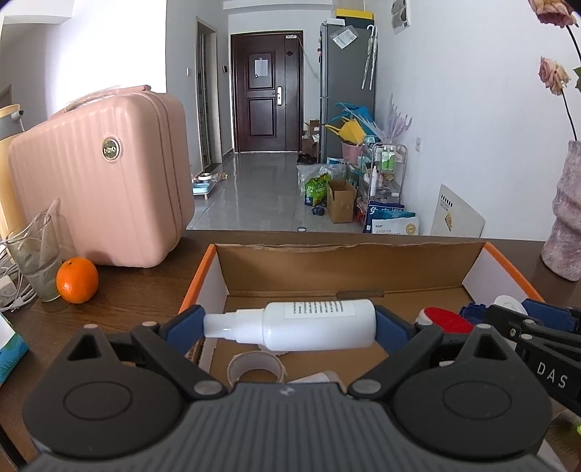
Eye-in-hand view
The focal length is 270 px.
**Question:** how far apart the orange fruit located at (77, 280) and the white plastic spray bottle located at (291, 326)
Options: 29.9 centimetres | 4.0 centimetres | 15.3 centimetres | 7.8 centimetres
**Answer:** 29.9 centimetres

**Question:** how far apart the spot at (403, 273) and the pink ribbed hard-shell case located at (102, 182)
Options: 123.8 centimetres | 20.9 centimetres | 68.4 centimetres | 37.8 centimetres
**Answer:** 37.8 centimetres

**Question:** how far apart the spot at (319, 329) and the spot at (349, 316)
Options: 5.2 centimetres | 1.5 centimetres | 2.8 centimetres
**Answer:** 1.5 centimetres

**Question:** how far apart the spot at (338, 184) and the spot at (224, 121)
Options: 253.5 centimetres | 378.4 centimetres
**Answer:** 253.5 centimetres

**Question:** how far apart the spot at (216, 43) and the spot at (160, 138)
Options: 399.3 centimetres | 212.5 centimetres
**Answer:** 399.3 centimetres

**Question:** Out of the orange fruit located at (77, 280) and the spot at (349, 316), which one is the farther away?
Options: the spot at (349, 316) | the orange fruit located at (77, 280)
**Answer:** the orange fruit located at (77, 280)

